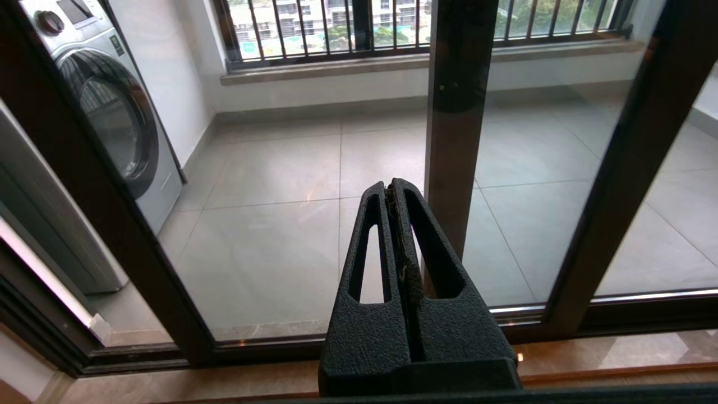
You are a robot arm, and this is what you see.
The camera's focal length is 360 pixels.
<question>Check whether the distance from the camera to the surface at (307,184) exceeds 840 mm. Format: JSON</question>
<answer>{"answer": true}</answer>
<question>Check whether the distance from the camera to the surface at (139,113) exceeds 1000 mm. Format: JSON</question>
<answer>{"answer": true}</answer>
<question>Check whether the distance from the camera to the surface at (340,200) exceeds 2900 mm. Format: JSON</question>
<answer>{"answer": false}</answer>
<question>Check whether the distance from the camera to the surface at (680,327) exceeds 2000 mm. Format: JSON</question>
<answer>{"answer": false}</answer>
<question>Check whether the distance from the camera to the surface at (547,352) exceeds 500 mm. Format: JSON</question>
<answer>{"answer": true}</answer>
